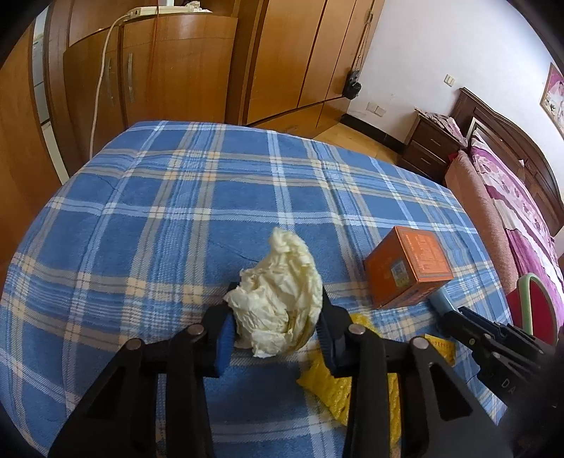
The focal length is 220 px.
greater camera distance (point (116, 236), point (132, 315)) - Point (116, 236)
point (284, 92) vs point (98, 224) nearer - Point (98, 224)
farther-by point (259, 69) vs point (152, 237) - 42.1 centimeters
